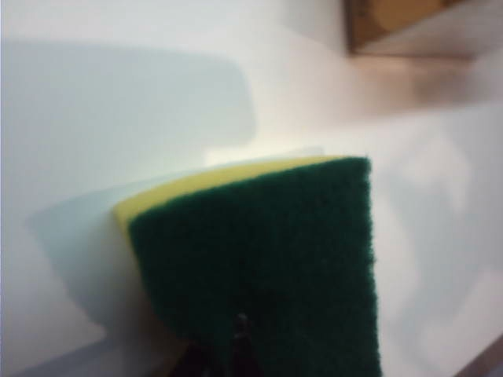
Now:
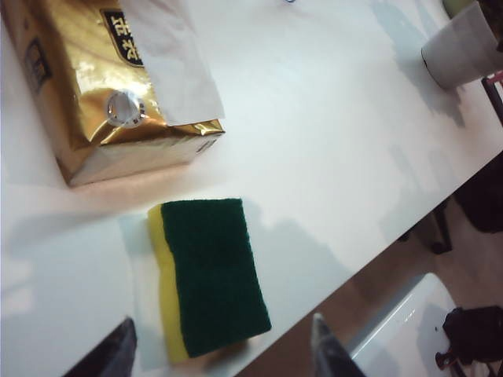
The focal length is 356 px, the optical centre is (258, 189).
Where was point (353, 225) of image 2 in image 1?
out of view
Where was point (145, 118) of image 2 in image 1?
out of view
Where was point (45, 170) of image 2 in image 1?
[328, 16]
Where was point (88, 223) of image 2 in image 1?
[363, 122]
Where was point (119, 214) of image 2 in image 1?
[397, 116]
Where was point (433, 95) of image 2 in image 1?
out of view
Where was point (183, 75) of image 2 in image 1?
out of view
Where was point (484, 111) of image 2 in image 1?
out of view
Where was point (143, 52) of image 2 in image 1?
out of view
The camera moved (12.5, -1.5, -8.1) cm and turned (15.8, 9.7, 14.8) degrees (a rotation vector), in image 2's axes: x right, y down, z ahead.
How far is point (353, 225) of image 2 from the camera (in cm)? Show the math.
In image 1: out of view, so can't triangulate
Estimated depth ≈ 41.6 cm
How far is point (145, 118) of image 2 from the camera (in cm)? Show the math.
In image 1: out of view, so can't triangulate
Estimated depth ≈ 21.2 cm
